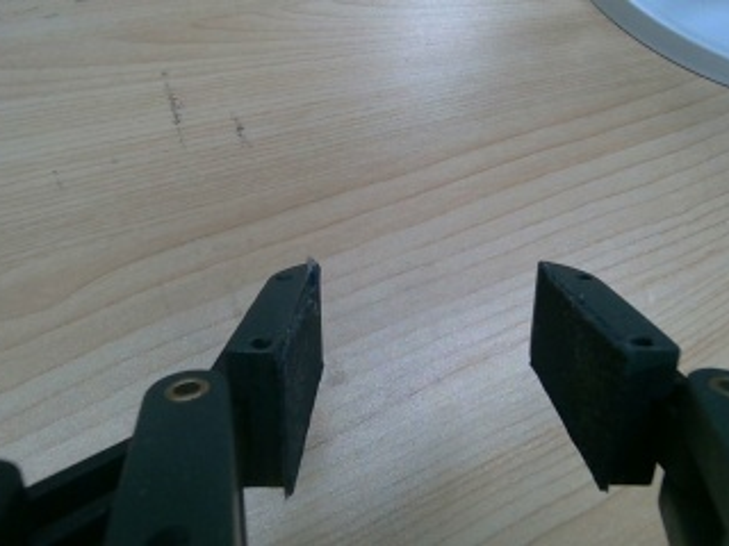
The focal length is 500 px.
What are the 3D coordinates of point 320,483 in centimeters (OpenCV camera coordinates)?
(-1.2, 5.6, 13.1)

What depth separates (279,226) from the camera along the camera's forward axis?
169mm

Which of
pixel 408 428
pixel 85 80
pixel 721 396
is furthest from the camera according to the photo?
pixel 85 80

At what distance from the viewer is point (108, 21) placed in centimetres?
21.0

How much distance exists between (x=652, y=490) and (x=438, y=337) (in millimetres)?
73

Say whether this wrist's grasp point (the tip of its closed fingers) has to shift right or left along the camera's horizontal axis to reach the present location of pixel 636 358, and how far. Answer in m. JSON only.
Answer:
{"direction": "right", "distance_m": 0.025}

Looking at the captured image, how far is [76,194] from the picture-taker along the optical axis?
6.62 inches

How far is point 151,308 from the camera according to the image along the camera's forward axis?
0.495 ft

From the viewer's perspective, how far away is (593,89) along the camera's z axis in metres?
0.216

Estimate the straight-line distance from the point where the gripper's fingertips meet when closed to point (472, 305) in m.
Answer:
0.052

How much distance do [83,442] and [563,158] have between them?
0.621 feet

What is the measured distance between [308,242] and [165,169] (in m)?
0.059

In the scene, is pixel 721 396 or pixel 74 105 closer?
pixel 721 396

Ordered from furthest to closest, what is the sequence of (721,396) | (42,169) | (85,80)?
(85,80) > (42,169) > (721,396)

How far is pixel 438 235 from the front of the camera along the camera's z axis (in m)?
0.172

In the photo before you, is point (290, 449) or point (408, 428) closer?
point (290, 449)

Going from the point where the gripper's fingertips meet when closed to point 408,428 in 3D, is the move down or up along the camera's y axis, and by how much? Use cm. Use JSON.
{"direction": "down", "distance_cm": 3.7}

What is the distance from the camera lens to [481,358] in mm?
151

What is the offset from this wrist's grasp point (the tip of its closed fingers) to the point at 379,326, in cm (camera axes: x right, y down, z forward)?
(-0.8, 0.9, 4.1)

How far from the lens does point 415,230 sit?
17.2 cm

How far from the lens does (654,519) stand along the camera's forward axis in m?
0.133

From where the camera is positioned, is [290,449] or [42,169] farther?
[42,169]

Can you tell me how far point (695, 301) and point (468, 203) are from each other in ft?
0.282

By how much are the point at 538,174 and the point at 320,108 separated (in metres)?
0.089

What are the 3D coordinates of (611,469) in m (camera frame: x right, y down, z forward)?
(0.038, 0.030, 0.075)

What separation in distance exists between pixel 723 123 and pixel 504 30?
106 millimetres

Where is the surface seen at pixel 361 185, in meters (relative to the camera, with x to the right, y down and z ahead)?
(-0.001, -0.032, 0.179)
